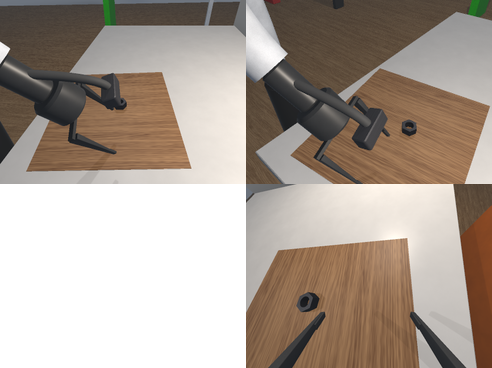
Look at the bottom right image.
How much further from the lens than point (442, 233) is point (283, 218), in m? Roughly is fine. 0.17
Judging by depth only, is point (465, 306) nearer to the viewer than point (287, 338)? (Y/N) Y.
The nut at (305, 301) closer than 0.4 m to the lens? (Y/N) Y.
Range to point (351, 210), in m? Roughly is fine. 0.25
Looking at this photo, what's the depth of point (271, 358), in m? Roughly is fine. 0.15
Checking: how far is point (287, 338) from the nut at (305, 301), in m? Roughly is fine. 0.07
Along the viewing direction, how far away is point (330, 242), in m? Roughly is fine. 0.23
